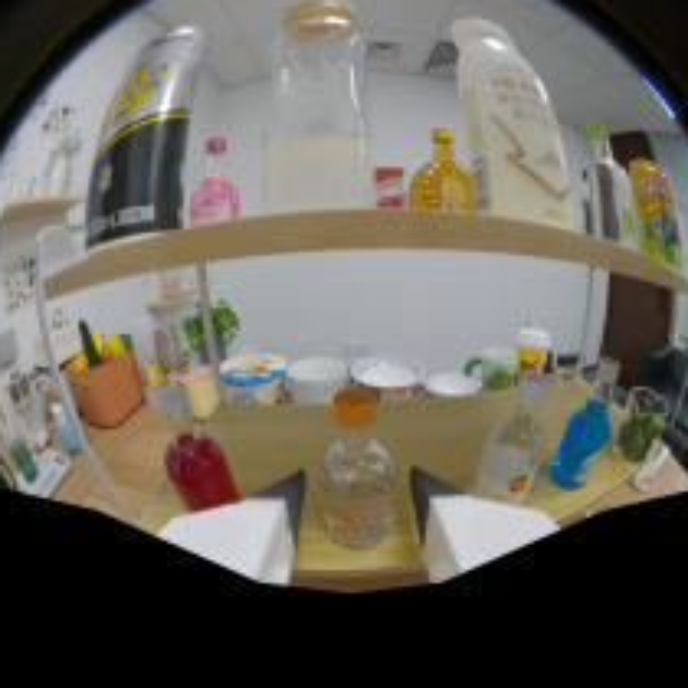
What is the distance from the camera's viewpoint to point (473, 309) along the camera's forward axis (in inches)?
77.44

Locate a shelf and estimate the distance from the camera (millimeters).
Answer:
(362, 230), 70 millimeters

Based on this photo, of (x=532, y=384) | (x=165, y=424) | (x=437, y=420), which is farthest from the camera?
(x=165, y=424)

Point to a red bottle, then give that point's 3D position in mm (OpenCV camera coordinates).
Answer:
(198, 470), at (-77, 67, 126)

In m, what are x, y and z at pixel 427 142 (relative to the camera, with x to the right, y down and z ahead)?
(0.584, -1.425, 1.590)

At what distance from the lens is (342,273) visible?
188.5 centimetres

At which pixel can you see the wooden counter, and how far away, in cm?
(280, 434), 25.6 cm

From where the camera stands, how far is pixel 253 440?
24.6 centimetres

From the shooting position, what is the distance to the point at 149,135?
0.240 feet

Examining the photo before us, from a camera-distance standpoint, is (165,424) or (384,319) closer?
(165,424)

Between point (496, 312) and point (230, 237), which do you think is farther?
point (496, 312)

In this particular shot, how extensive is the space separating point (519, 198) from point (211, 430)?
0.303m

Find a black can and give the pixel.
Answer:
(142, 135)

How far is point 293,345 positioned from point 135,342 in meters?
1.528

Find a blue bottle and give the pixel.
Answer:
(581, 443)

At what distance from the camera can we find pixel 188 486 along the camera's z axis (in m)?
0.125

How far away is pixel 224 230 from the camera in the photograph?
2.73 inches

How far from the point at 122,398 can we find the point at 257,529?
64.9 centimetres

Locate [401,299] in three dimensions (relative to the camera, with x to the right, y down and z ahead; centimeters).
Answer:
(39.7, -30.6, 194.4)

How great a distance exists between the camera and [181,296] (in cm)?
122.7

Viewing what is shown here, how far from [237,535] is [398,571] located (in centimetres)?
11.2

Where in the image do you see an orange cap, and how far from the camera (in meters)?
(355, 407), 0.114 meters

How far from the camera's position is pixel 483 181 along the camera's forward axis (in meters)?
0.102
